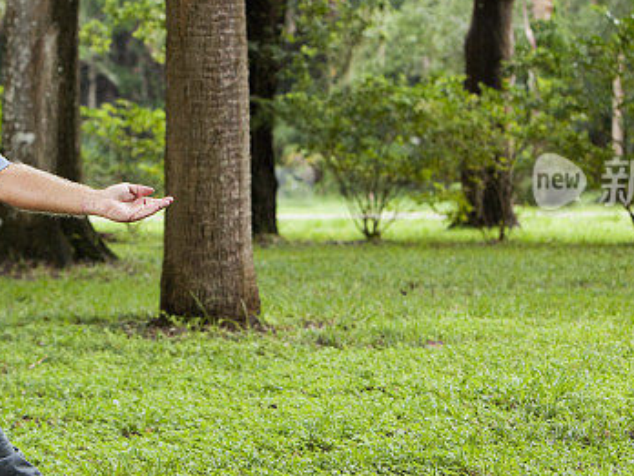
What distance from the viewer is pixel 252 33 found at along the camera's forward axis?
1877cm

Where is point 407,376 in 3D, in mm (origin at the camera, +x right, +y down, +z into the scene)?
(489, 756, 7709)

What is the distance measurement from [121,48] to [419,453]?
51.3 m

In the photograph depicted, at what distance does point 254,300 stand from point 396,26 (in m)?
36.0

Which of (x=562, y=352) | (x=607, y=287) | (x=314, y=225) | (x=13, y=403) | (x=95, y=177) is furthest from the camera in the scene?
(x=314, y=225)

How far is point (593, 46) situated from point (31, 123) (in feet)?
23.4

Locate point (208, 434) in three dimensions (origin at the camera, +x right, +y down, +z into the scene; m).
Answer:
(-0.49, 0.89, 6.28)

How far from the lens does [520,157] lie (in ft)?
62.8

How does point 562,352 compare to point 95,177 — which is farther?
point 95,177

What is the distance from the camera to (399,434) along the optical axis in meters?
6.27

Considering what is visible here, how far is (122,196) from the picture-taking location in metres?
4.27

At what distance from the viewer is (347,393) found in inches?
290

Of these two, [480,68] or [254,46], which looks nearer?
[254,46]

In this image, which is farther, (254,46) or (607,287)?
(254,46)

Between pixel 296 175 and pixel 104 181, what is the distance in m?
30.3

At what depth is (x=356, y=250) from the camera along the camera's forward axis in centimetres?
1769

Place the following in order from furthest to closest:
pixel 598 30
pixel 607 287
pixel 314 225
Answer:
pixel 598 30 → pixel 314 225 → pixel 607 287

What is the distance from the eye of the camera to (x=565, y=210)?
3199 cm

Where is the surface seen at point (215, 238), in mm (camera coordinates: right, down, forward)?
(-695, 0, 9537)

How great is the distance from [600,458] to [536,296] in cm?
573

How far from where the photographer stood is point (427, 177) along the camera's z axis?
18939 millimetres

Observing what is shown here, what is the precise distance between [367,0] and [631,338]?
13333 millimetres

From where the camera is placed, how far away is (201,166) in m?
9.41
